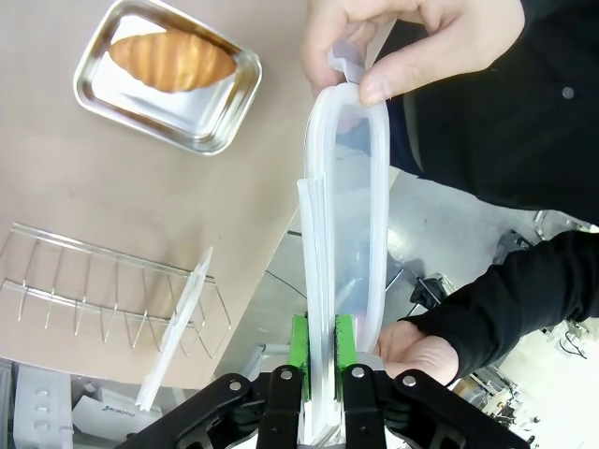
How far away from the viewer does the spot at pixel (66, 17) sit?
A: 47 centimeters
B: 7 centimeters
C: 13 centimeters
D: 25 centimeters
D: 25 centimeters
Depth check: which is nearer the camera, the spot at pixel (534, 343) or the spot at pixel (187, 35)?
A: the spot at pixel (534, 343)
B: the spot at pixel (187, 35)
B: the spot at pixel (187, 35)
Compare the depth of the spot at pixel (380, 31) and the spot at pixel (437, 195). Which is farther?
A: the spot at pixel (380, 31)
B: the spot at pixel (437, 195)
B: the spot at pixel (437, 195)
